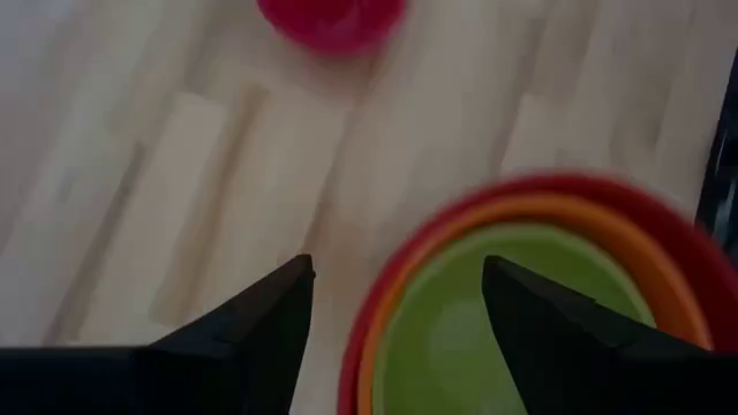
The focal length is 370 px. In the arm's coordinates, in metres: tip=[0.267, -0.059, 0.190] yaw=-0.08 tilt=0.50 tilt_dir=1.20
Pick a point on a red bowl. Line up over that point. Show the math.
Red bowl: at (698, 257)
Going straight down, the gripper lands at: (348, 265)
Offset right in the picture ≈ 0.213 m
Offset up in the picture ≈ 0.004 m
Picture right, in the arm's axes = (cos(yaw), sin(yaw)) = (cos(-0.08), sin(-0.08)) = (0.997, -0.080)
Picture up, in the arm's axes = (-sin(yaw), cos(yaw)) = (0.080, 0.997)
Move = offset right · picture right + offset up · picture up = 0.213 · (0.997, -0.080) + 0.004 · (0.080, 0.997) = (0.213, -0.013) m
Goal = tip + move = (0.267, -0.059) + (0.213, -0.013) = (0.480, -0.072) m
Distance to move = √(0.213² + (-0.013)²) = 0.213 m
Lined up before moving (within 0.02 m)? 0.213 ≥ 0.02, so no
